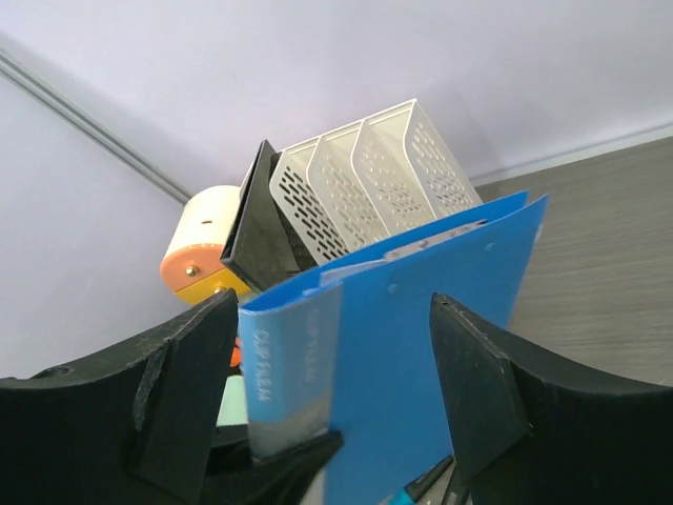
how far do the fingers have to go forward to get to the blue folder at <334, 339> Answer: Depth-wise, along the approach, the blue folder at <334, 339> lies in front of the fingers by 3 cm.
